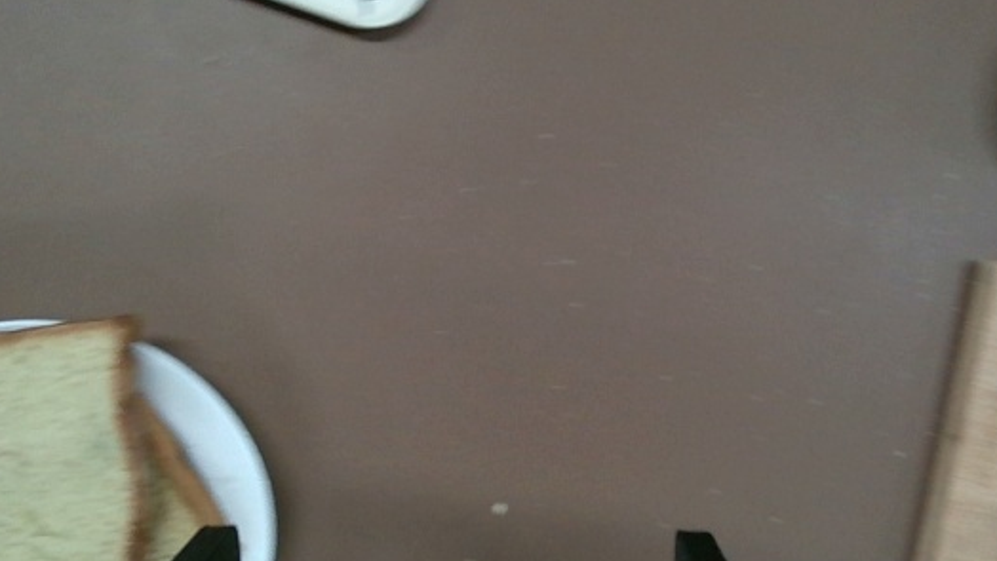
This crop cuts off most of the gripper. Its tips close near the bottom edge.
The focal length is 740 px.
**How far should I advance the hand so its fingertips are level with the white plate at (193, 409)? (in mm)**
about 217 mm

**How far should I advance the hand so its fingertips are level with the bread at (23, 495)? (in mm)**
about 175 mm

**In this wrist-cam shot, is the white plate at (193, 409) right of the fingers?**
nope

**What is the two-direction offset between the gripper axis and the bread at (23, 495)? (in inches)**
8.6 in to the left / 2.4 in down

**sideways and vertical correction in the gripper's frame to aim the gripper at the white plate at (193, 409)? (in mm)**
153 mm to the left / 33 mm down

